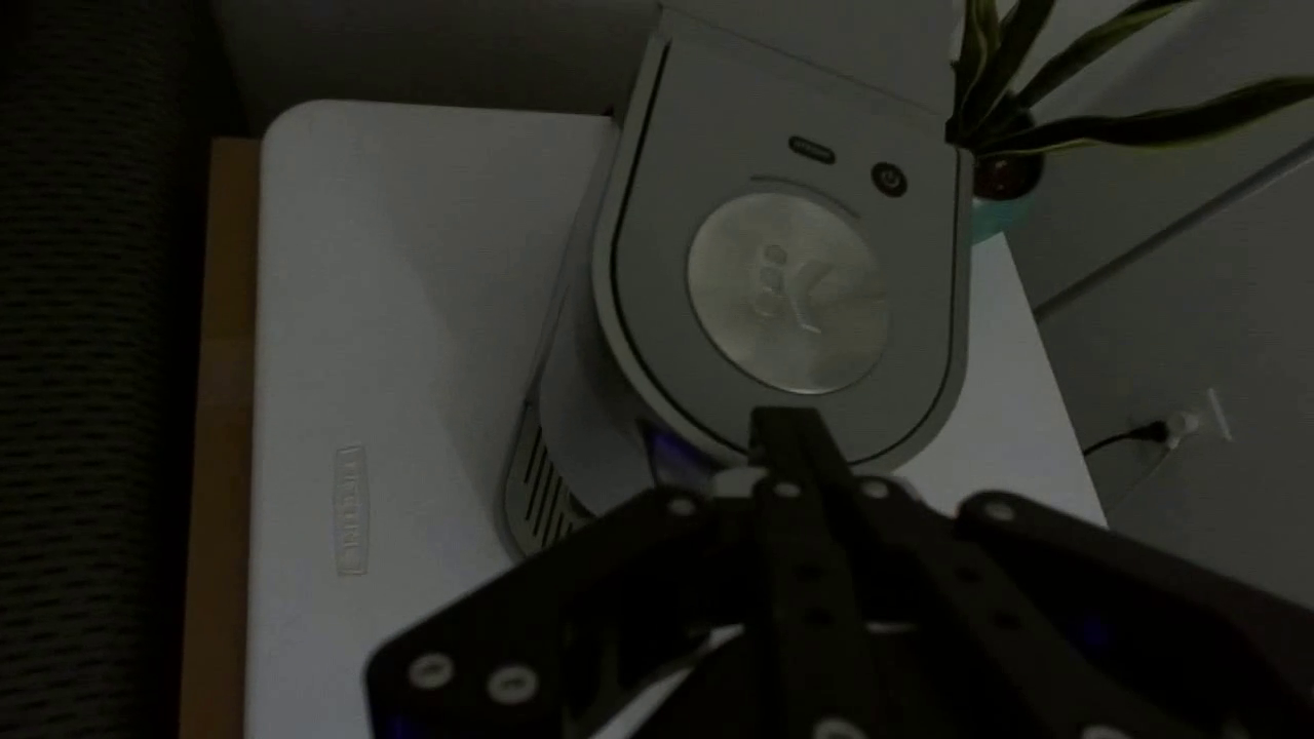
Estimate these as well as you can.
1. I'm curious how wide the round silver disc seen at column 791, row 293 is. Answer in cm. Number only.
6.1
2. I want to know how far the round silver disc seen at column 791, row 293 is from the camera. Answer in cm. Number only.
21.0
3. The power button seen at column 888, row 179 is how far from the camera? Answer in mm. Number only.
235
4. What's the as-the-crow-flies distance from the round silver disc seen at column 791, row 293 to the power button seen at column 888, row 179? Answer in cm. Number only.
5.7
